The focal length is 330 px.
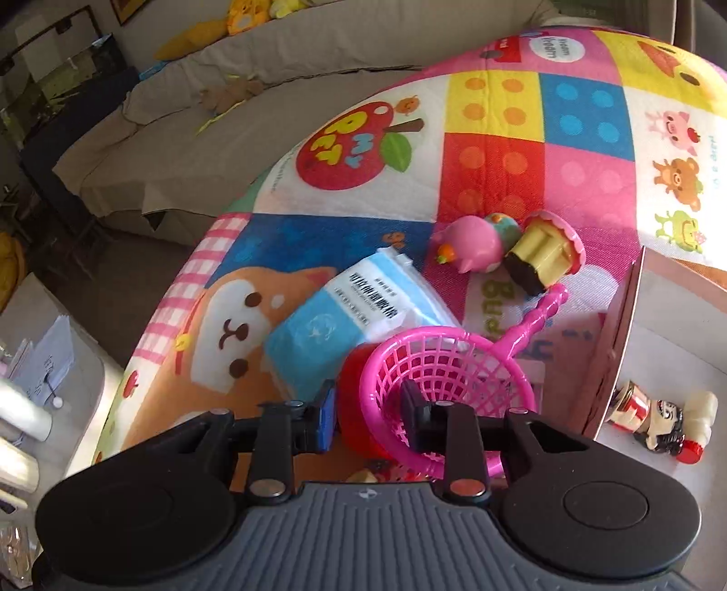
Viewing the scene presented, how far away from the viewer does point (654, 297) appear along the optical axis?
0.174 m

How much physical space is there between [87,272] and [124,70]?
56.28 inches

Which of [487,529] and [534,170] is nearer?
[487,529]

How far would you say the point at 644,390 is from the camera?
16.3 cm

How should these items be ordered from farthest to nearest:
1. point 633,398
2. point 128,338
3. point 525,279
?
point 128,338, point 525,279, point 633,398

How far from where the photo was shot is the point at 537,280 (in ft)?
0.677

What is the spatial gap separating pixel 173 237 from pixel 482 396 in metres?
1.383

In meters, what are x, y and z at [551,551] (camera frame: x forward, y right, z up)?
(0.036, 0.028, -0.038)

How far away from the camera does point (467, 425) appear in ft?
0.269

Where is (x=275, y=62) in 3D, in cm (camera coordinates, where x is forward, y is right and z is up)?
(101.6, -35.1, 93.3)

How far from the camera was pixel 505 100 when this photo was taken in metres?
0.274

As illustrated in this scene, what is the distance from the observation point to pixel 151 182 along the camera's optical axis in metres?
0.891

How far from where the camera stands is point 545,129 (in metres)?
0.261

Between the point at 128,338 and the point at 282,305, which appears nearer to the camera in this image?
the point at 282,305

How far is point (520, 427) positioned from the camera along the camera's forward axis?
7.9 cm

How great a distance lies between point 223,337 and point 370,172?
206 mm

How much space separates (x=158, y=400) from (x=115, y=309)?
134.8cm
